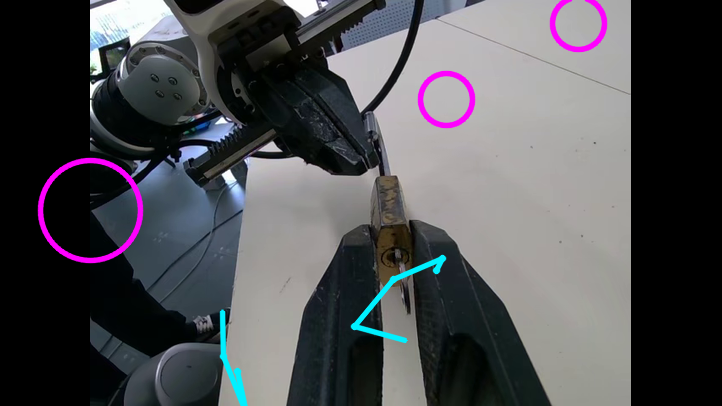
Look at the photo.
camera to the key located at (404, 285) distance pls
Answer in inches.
3.8
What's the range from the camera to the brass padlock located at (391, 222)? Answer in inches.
3.7
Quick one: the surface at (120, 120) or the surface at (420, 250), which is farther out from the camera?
surface at (120, 120)
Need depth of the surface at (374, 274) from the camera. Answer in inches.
2.8
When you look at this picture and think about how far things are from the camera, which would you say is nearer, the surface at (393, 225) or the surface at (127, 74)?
surface at (393, 225)
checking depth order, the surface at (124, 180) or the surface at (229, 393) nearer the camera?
surface at (229, 393)
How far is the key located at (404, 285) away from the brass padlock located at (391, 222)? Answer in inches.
0.7
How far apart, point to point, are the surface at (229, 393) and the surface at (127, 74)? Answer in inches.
8.0
